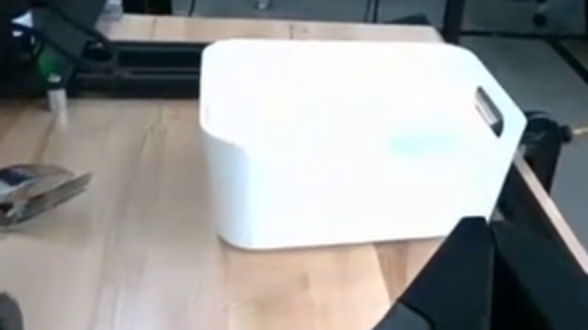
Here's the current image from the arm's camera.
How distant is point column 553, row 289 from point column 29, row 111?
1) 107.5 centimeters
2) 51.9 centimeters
2
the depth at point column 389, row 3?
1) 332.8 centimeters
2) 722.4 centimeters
1
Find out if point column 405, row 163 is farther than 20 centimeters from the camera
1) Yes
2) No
1
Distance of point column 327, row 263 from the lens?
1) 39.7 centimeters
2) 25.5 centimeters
1
